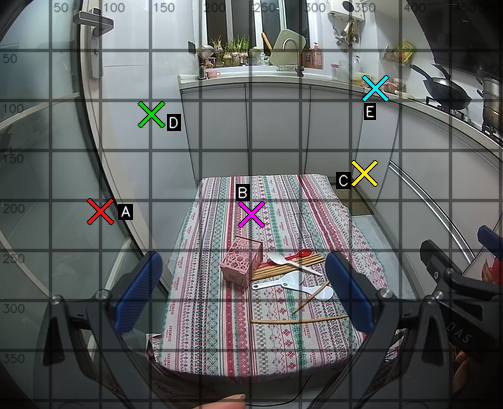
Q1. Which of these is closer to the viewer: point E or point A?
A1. Point A

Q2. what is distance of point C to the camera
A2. Approx. 113.8 centimetres

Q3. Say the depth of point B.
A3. Approx. 68.5 centimetres

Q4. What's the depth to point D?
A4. Approx. 67.8 centimetres

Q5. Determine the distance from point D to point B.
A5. Approx. 58.0 centimetres

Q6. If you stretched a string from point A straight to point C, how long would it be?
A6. Approx. 141.8 centimetres

